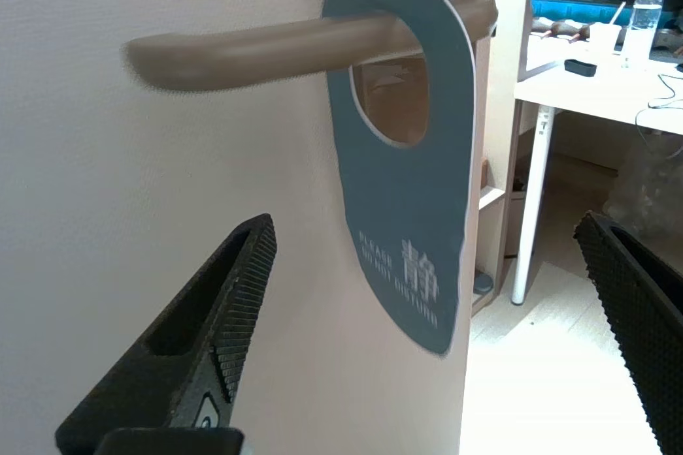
**Question:** Let's figure out how wide the handle located at <253, 55> is. [cm] Tell me briefly.
**Answer:** I'd say 1.7 centimeters.

**Question:** The length of the handle located at <253, 55> is what (cm)? Tell me briefly.
**Answer:** around 9.1 centimeters

